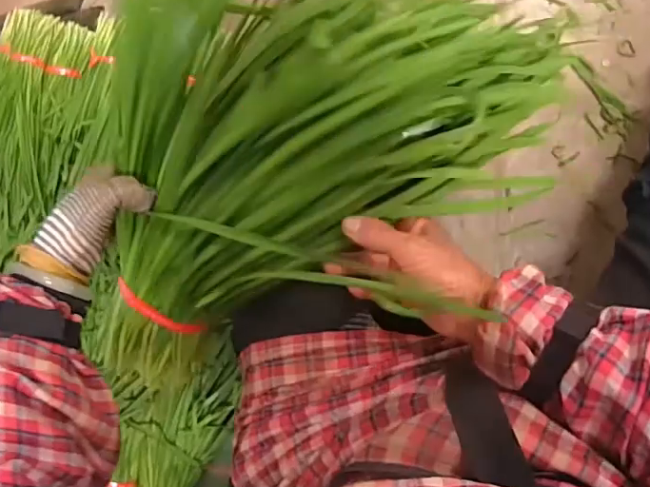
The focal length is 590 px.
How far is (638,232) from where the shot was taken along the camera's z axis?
1.698 ft

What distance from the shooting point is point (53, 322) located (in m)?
0.380

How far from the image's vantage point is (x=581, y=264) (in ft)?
2.623

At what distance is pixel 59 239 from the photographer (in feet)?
1.305

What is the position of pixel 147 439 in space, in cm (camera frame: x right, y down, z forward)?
(-29.0, 32.6, 88.9)

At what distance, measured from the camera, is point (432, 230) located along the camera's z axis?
0.412 metres

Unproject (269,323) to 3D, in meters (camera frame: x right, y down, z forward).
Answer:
(-0.048, 0.069, 0.500)

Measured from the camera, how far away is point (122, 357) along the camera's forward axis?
51.3cm

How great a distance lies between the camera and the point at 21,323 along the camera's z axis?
1.235ft

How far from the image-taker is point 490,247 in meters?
0.848

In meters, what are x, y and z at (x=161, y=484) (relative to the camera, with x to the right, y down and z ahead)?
(-0.273, 0.405, 0.885)

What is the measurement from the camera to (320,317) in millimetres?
474
